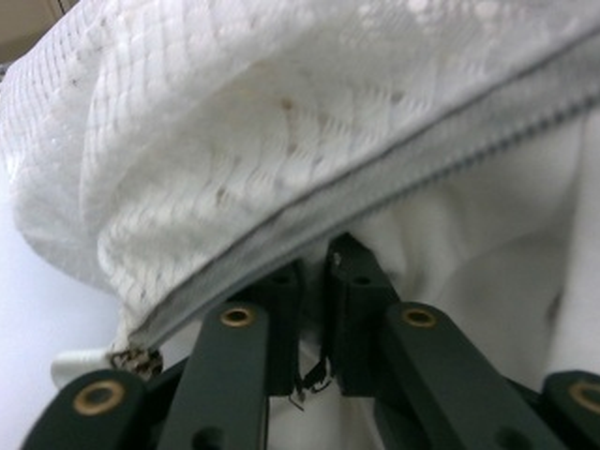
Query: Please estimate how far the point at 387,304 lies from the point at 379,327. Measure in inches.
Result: 0.2 inches
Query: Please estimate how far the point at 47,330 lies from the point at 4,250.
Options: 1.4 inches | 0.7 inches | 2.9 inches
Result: 2.9 inches
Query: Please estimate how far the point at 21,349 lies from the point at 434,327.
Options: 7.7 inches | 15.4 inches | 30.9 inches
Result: 7.7 inches
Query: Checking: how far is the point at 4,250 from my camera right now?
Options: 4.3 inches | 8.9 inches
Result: 8.9 inches
